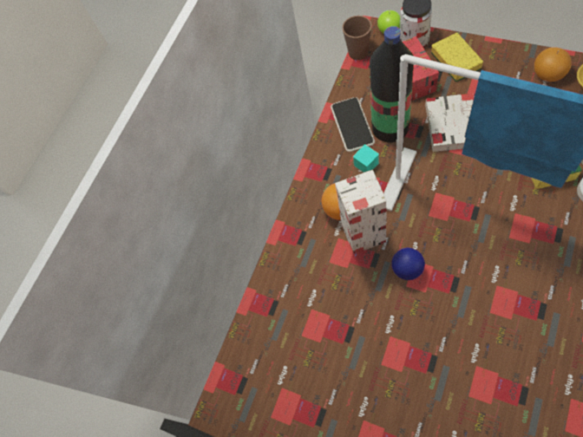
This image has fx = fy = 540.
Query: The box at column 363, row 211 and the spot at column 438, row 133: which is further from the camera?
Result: spot at column 438, row 133
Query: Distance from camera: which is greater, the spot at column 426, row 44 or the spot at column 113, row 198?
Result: spot at column 426, row 44
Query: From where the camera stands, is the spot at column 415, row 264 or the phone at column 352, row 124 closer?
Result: spot at column 415, row 264
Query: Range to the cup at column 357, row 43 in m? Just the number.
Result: 1.33
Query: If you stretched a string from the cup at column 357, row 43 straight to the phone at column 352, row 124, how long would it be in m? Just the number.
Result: 0.20
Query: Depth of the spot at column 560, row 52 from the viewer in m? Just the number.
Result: 1.22
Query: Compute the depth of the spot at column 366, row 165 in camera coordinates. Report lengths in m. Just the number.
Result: 1.21
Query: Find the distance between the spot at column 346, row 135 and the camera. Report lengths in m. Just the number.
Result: 1.29
